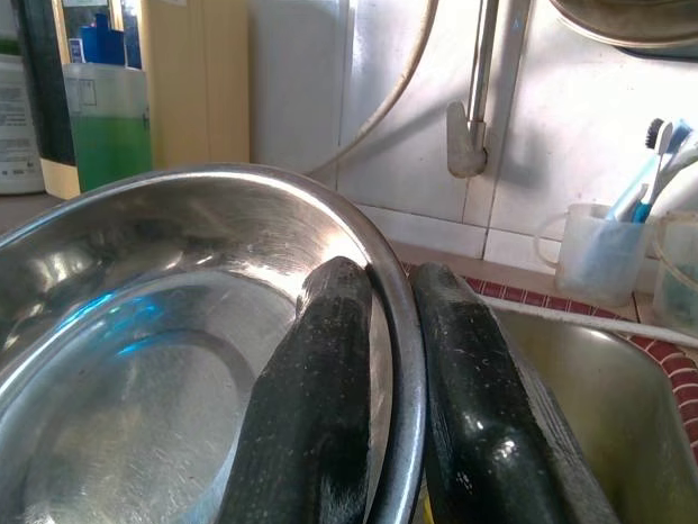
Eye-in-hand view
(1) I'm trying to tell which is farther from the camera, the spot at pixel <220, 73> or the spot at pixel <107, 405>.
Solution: The spot at pixel <220, 73>.
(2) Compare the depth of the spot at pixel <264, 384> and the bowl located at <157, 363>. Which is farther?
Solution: The bowl located at <157, 363>.
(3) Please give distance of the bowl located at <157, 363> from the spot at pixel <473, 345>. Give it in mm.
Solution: About 119 mm.
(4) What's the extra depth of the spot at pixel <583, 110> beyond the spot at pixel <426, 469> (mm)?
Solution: About 352 mm.
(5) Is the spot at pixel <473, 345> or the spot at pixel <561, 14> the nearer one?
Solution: The spot at pixel <473, 345>.
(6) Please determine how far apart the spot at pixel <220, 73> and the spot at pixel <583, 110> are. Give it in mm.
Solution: About 374 mm.
